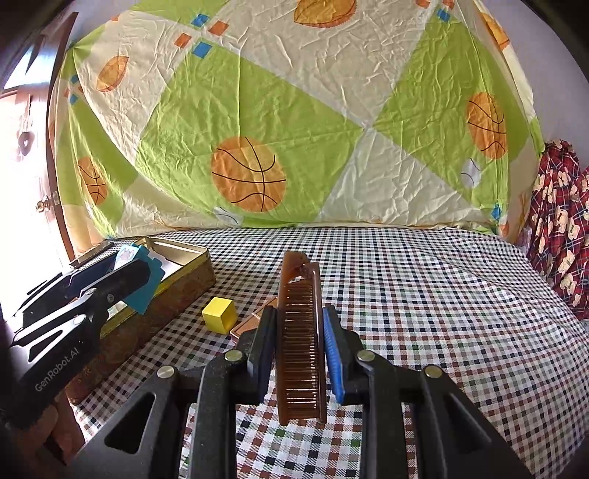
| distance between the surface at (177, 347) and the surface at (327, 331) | 18.6cm |
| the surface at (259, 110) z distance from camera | 36.7cm |
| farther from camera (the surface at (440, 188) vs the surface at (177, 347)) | The surface at (440, 188) |
